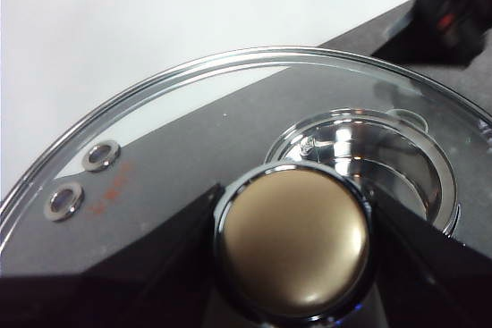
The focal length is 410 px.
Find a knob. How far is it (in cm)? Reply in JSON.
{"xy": [295, 239], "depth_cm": 9.6}
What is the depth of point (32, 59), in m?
0.606
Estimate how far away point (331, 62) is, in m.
0.201
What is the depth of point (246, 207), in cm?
10.1
